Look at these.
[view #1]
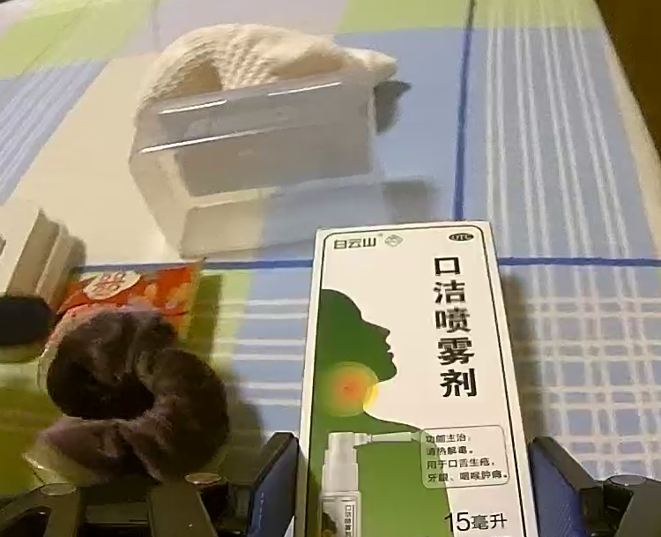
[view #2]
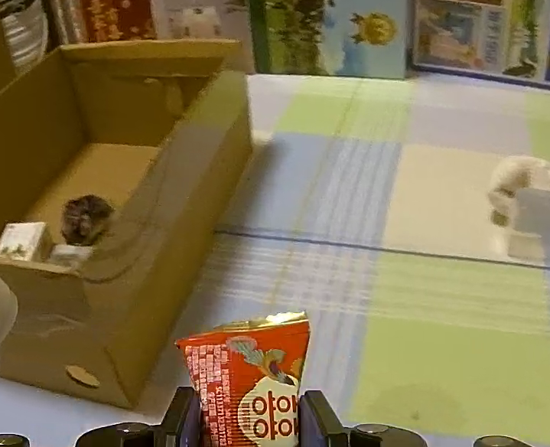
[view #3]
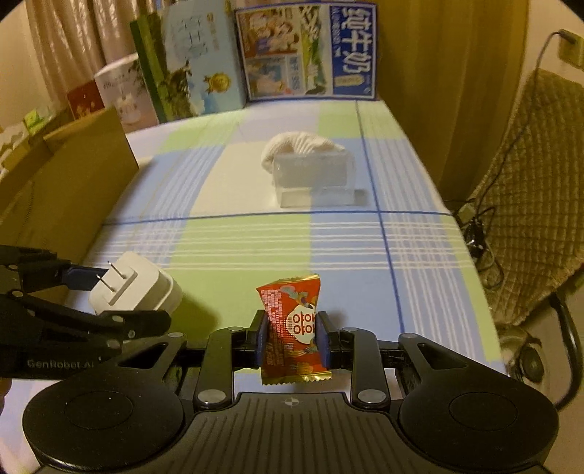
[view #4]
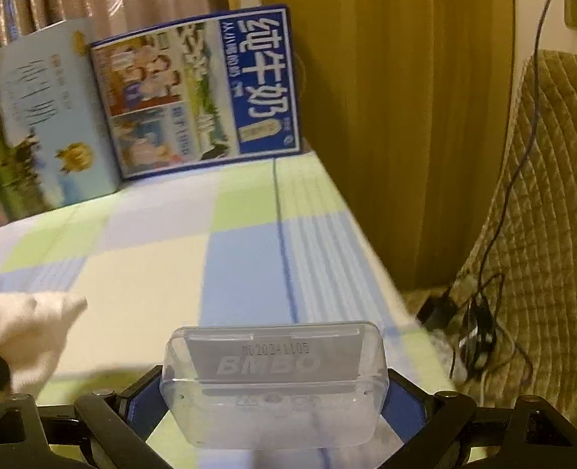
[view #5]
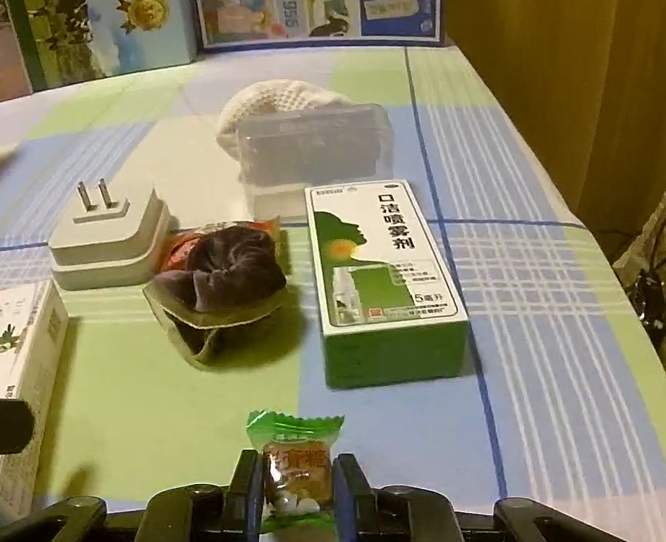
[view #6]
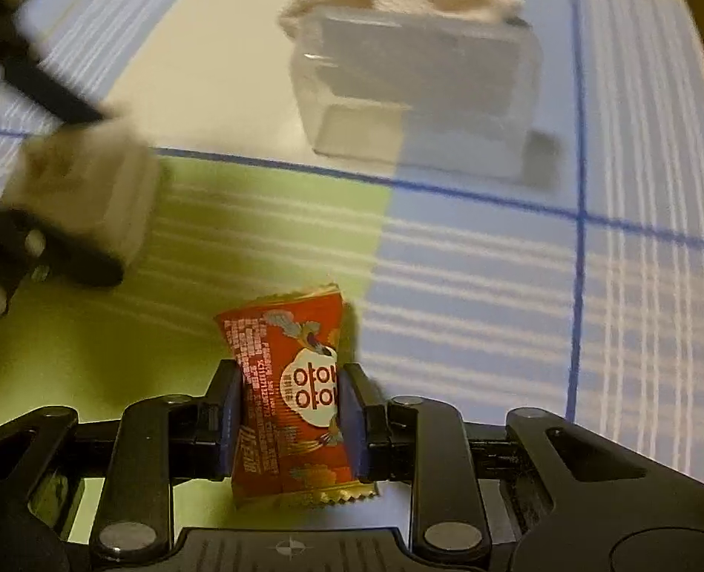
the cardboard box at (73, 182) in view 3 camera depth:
25 centimetres
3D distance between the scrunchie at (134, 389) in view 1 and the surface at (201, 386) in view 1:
3 centimetres
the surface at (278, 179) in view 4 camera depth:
49 centimetres
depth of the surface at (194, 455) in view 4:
19 centimetres
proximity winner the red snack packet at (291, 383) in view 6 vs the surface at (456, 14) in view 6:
the red snack packet at (291, 383) in view 6
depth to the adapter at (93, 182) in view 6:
17 centimetres
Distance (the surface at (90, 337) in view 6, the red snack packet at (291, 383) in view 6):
9 centimetres
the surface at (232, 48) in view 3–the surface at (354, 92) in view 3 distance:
26 centimetres
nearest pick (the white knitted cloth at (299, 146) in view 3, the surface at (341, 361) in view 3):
the surface at (341, 361) in view 3
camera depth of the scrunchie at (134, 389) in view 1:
19 centimetres
